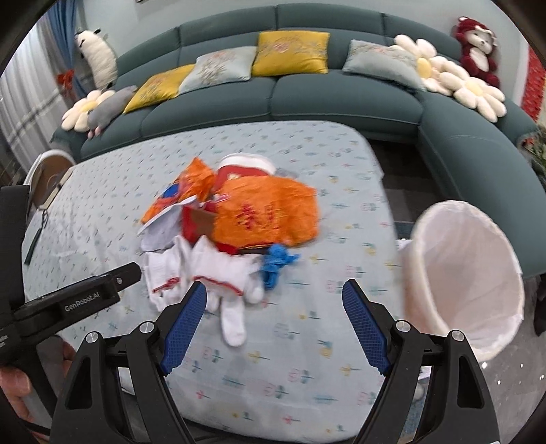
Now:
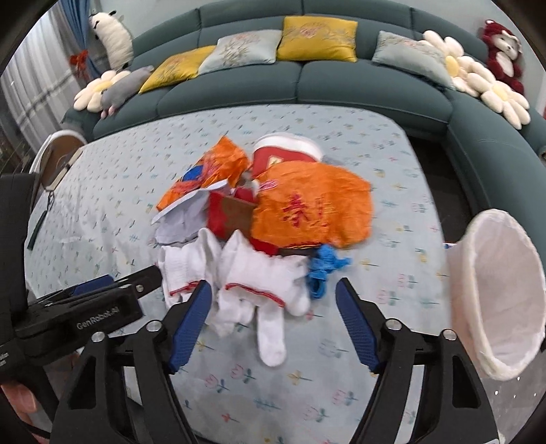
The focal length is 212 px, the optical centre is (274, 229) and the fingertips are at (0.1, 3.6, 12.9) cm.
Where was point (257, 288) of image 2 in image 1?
[218, 280]
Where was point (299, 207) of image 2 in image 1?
[250, 213]
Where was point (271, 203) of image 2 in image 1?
[226, 211]
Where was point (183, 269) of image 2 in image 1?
[163, 270]
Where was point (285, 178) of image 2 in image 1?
[237, 191]
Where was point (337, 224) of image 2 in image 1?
[287, 226]
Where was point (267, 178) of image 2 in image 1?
[223, 192]
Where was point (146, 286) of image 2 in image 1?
[125, 279]
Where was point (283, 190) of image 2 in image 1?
[235, 200]
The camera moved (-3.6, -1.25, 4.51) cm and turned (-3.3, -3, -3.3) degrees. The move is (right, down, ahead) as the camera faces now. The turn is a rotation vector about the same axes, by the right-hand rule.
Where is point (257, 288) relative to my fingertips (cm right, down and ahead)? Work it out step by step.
Same point in image 1: (218, 280)
Lens distortion: too large to triangulate
Depth by eye ≈ 17.3 cm
Right of the camera = (x - centre x) · depth / focal length = (257 - 274) · 17.3 / 212 = -1.4 cm
Down from the camera = (y - centre y) · depth / focal length = (288 - 229) · 17.3 / 212 = 4.8 cm
From the fingertips = (right, down, depth) - fingertips = (-1.4, 4.8, 17.3) - (0.1, 3.6, 12.9) = (-1.5, 1.2, 4.4) cm
Would closing now pinch that exact spot? no
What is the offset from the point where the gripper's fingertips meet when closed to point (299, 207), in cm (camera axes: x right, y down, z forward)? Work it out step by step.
Same point in image 1: (250, 213)
Lens distortion: small
With the camera's turn undone = (250, 213) rotated by (3.3, 3, 3.3) degrees = (262, 200)
Disparity in x = 262 - 299 = -37 px
Pixels from centre = 262 - 274 = -12 px
Depth = (focal length · move right - pixels from centre · move ahead) / disparity = (212 · (-3.6) - (-12) · 4.51) / (-37) = (-763.2 - (-54.12)) / (-37) = -709.08 / (-37) = 19.2 cm
Right of the camera = (x - centre x) · depth / focal length = (299 - 274) · 19.2 / 212 = 2.3 cm
Down from the camera = (y - centre y) · depth / focal length = (207 - 229) · 19.2 / 212 = -2.0 cm
From the fingertips = (right, down, depth) - fingertips = (2.3, -2.0, 19.2) - (0.1, 3.6, 12.9) = (2.2, -5.6, 6.3) cm
Would closing now pinch that exact spot? no
